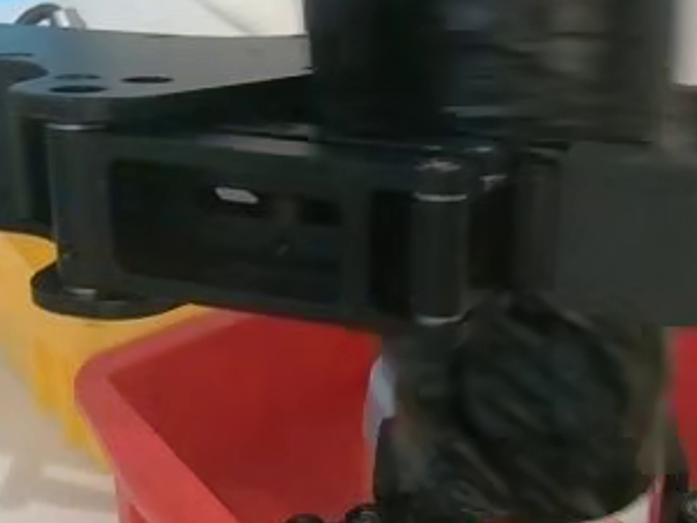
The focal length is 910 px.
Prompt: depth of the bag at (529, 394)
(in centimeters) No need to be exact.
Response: 12

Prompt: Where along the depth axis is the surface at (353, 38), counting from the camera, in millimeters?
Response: 101

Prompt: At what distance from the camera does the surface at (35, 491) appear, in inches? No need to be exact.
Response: 13

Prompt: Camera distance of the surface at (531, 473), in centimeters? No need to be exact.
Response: 12

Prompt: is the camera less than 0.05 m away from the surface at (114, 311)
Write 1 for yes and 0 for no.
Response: 0

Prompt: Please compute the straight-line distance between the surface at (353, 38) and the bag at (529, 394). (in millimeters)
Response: 50

